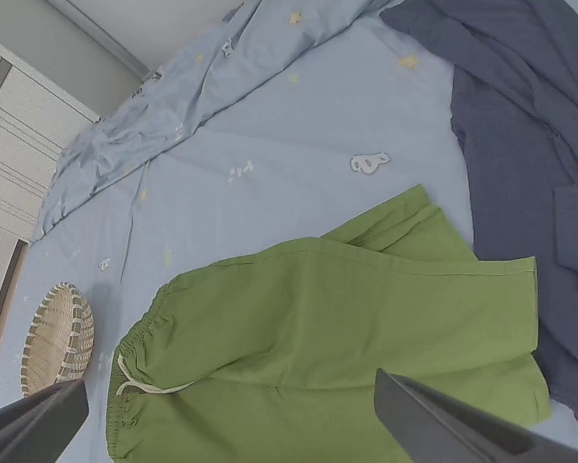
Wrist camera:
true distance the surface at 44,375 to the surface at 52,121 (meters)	1.203
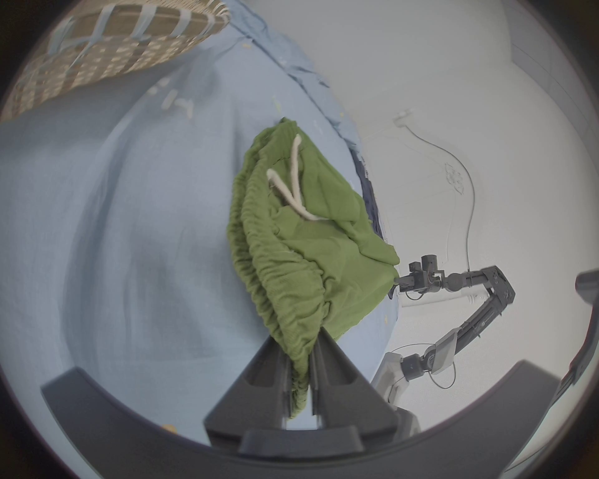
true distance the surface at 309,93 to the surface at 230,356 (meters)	0.738
